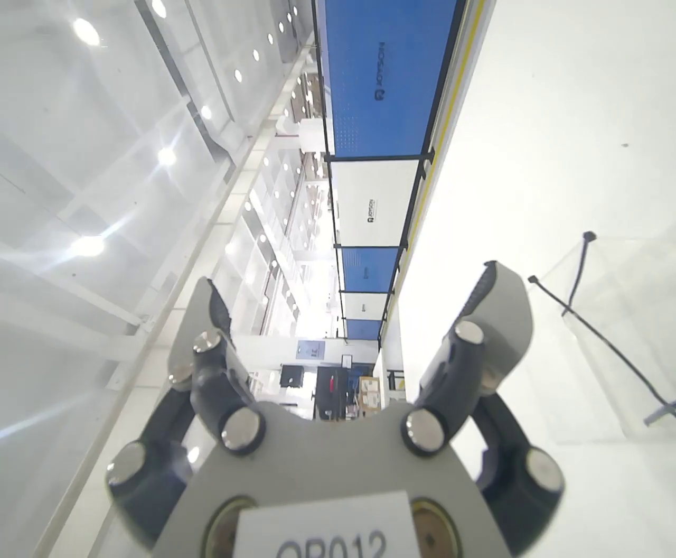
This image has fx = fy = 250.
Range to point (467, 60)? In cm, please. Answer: Around 162.8 cm
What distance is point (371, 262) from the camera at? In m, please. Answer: Around 3.791 m
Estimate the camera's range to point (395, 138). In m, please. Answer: Around 2.297 m
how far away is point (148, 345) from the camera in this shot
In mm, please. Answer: Around 4697 mm
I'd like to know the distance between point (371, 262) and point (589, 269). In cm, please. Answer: Around 363.2 cm
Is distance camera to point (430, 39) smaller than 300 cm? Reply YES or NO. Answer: YES
